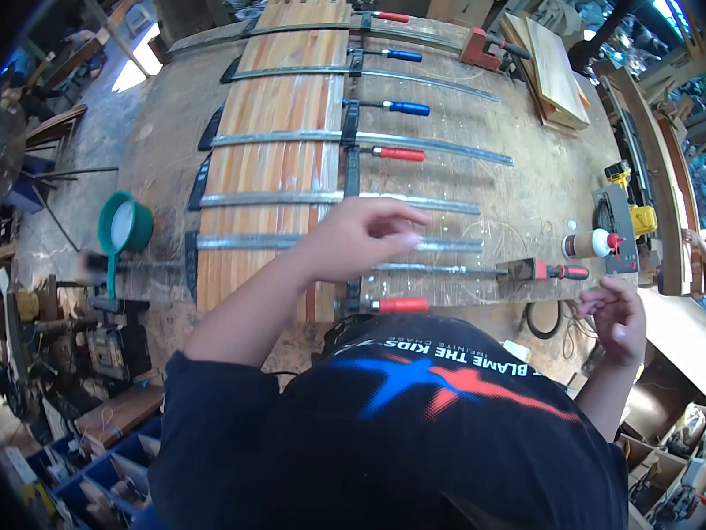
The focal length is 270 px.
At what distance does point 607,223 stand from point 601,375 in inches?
23.83

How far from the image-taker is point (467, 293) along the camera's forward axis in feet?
1.923

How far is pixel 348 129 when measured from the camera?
496mm

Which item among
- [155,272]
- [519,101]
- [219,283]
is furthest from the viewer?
[519,101]

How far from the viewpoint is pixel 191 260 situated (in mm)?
472

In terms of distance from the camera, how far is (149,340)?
4.628ft

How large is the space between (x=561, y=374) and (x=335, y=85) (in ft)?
7.171

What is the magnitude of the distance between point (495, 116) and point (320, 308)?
0.706 meters

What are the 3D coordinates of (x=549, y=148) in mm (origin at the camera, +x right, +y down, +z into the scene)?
(602, -370, 623)

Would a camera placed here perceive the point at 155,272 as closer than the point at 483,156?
No

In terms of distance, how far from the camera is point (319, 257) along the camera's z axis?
277 millimetres

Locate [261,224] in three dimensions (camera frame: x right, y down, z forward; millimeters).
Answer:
(-173, -76, 492)

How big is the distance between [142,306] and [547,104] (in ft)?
7.376

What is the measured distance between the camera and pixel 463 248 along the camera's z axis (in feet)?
1.616

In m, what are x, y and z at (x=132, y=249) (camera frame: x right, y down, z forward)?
(-0.607, -0.047, 0.563)

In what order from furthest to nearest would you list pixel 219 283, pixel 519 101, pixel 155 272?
pixel 519 101, pixel 155 272, pixel 219 283

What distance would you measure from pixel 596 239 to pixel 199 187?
914 mm

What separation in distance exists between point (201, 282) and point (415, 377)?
44.1cm

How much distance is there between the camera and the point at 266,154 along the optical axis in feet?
1.646

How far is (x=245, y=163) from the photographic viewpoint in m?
0.501

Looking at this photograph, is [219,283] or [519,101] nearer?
[219,283]

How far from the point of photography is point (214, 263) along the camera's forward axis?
18.89 inches

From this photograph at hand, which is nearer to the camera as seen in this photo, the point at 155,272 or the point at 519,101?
the point at 155,272
